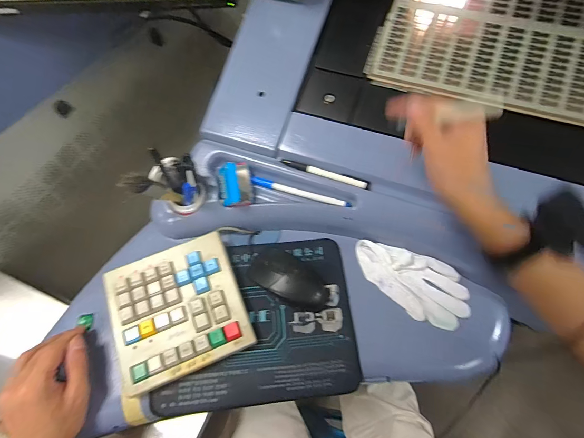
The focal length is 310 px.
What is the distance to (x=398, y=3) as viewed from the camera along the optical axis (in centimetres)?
44.8

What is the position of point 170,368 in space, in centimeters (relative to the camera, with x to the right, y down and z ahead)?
(-14.2, 17.6, 35.8)

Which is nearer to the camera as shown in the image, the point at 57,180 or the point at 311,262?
the point at 311,262

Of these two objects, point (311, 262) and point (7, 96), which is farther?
point (7, 96)

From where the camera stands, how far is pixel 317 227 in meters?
0.452

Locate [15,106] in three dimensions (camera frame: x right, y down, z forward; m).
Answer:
(-0.553, -0.226, 0.611)

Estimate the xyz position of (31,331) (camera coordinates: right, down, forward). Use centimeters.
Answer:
(-45.3, 19.6, 53.2)

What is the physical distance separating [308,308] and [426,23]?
0.435 meters

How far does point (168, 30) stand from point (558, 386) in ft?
4.808

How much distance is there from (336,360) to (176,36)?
36.62 inches

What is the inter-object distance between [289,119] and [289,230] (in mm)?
165

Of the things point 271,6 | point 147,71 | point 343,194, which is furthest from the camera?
point 147,71

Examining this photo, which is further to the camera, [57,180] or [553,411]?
[553,411]

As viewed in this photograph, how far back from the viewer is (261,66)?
0.466m

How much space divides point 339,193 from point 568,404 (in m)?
0.963

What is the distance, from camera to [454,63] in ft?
1.388

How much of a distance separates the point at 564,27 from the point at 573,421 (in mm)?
995

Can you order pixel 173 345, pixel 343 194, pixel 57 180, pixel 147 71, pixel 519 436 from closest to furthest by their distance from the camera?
pixel 173 345 → pixel 343 194 → pixel 57 180 → pixel 147 71 → pixel 519 436

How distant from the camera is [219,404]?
0.368 metres

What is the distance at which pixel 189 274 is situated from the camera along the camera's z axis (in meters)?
0.400

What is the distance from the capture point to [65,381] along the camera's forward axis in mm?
339

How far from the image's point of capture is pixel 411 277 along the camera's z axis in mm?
423

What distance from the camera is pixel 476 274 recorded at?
0.446m
